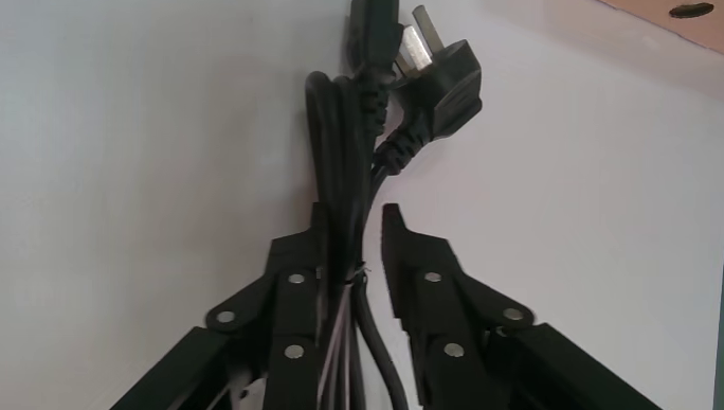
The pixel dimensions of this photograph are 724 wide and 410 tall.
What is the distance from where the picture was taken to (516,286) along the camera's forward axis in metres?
0.235

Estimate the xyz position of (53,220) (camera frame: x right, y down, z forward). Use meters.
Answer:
(-0.092, 0.005, 0.131)

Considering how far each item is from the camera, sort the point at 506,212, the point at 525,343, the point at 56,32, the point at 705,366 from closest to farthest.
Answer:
the point at 525,343
the point at 56,32
the point at 506,212
the point at 705,366

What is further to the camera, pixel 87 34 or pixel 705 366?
pixel 705 366

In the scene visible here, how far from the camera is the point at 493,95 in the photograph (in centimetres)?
22.7

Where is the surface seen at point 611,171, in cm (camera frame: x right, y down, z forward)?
(14.3, -1.9, 27.5)

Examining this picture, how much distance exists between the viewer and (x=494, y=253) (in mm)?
228

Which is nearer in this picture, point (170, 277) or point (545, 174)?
point (170, 277)

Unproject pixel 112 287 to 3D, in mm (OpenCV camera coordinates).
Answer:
(-79, 26, 140)

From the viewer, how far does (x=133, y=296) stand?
0.468 feet

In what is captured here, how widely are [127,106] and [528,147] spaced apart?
187 millimetres

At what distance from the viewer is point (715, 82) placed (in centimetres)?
33.0

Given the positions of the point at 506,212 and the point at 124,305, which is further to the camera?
the point at 506,212

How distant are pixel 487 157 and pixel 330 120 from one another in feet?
0.344

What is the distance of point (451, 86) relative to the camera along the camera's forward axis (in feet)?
0.537

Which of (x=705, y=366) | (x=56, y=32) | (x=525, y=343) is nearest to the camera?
(x=525, y=343)

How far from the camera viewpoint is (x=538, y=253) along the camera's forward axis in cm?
24.4

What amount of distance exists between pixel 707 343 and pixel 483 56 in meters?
0.265

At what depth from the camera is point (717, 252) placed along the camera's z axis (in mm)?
332

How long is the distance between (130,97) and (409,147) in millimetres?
94

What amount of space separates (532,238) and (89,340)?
0.666 ft

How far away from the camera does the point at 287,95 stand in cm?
17.1
